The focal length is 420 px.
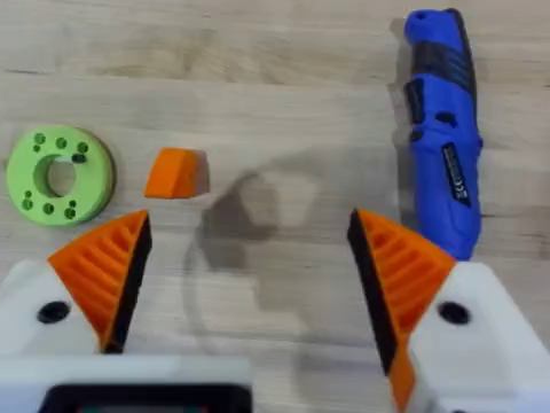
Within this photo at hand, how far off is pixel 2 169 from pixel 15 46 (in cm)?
11.2

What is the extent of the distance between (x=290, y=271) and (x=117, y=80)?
9.02 inches

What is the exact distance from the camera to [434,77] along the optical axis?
1.098 ft

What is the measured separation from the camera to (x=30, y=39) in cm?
36.1

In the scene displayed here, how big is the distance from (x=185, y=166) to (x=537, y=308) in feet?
1.055

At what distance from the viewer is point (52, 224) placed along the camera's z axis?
34.7cm

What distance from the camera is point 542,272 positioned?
0.377 meters

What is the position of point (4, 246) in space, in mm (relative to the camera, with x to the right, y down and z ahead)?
(-248, 36, 366)

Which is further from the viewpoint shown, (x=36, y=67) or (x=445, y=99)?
(x=36, y=67)

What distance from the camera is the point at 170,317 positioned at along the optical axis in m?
0.372

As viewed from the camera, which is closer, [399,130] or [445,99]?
[445,99]

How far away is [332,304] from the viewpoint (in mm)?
374

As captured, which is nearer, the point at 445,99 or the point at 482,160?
the point at 445,99

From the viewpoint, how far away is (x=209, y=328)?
1.223ft

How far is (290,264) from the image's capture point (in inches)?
14.66

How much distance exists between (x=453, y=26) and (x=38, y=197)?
365mm

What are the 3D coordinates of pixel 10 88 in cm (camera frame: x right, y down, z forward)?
(-24.0, -10.7, 36.2)

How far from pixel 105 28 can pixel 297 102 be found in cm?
18.4

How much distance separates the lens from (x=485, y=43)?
0.371 m

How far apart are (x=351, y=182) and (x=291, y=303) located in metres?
0.118

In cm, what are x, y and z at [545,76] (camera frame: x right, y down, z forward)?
(22.9, -11.1, 37.3)
